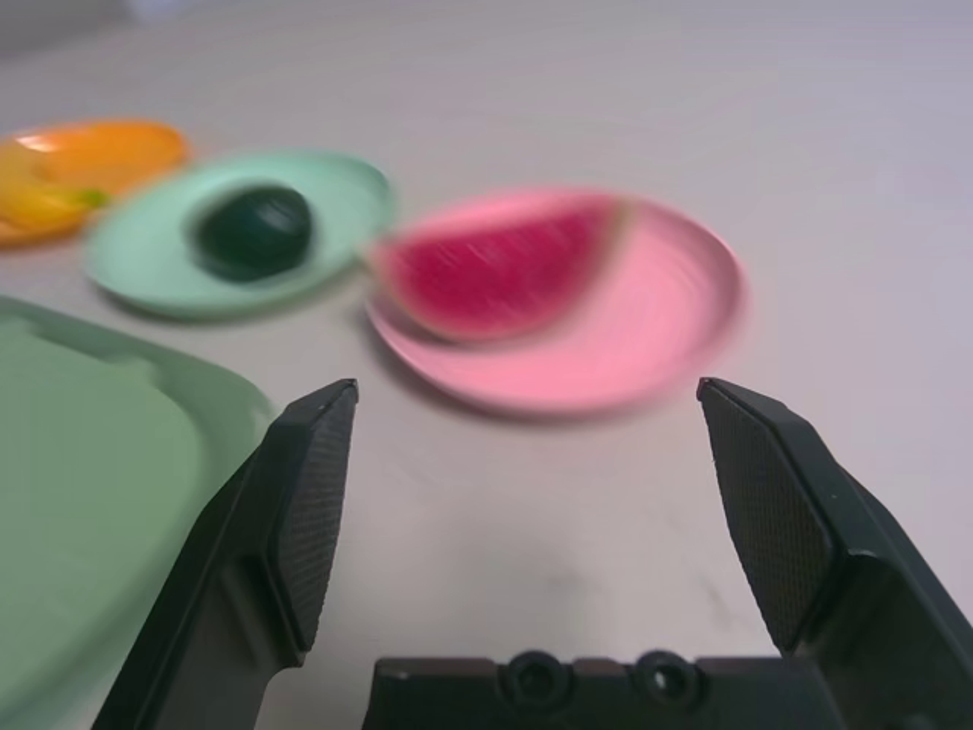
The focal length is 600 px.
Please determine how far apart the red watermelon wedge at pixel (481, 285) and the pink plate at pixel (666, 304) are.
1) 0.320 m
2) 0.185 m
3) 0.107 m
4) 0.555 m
3

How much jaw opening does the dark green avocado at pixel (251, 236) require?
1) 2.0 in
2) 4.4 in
1

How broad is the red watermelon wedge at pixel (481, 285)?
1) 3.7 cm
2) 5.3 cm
2

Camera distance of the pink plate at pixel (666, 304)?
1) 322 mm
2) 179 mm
1

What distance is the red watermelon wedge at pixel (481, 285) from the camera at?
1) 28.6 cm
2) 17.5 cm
1

